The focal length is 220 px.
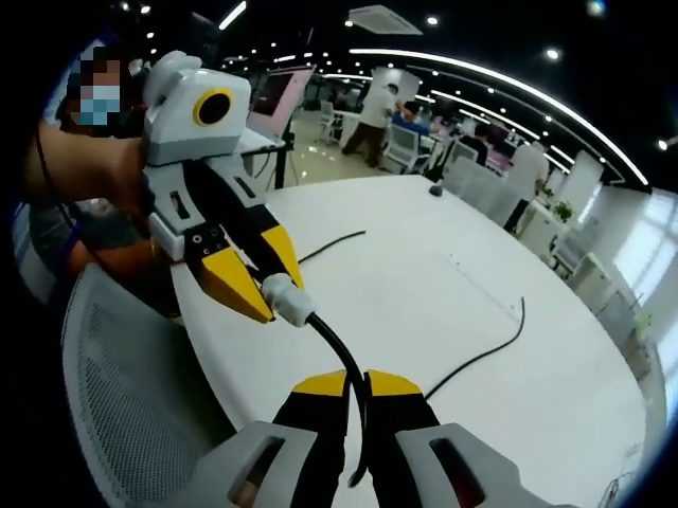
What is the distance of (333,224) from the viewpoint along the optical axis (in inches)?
21.80

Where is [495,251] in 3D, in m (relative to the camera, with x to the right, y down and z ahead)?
(0.533, -0.042, 0.690)

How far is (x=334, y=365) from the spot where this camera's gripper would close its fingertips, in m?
0.18

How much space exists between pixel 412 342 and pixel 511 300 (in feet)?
1.24

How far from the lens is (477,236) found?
736mm

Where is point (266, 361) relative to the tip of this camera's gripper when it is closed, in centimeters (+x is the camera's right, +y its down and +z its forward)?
(-11.5, 7.2, 14.3)

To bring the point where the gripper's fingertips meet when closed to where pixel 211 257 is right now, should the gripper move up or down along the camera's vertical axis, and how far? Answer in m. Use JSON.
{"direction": "up", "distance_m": 0.065}

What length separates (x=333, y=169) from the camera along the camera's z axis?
298.3 cm

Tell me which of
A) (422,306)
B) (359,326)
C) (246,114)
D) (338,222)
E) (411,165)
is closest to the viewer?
(246,114)

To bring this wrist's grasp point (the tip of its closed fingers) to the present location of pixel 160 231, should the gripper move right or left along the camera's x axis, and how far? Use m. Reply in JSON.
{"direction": "left", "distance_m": 0.114}

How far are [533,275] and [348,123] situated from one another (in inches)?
156.42

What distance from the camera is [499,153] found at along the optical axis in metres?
2.42

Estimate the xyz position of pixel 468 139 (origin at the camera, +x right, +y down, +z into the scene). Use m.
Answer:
(1.387, -1.431, 2.028)

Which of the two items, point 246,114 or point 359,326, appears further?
point 359,326

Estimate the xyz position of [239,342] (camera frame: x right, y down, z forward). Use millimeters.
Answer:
(-155, 113, 278)

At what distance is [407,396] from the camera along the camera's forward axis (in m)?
0.07

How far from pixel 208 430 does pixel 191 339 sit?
0.443ft

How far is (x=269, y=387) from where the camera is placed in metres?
0.24

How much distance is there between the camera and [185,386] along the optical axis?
0.681 feet

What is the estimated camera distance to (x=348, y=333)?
13.16 inches

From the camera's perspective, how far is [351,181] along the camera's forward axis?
814mm

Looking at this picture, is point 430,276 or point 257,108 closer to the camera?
point 430,276

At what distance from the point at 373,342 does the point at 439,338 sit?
0.13m

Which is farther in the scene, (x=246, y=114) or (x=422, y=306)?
(x=422, y=306)

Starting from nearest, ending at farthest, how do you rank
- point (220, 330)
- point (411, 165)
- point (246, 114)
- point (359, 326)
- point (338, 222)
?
1. point (246, 114)
2. point (220, 330)
3. point (359, 326)
4. point (338, 222)
5. point (411, 165)

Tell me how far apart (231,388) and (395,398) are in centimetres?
25.1

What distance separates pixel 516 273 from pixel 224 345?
835 mm
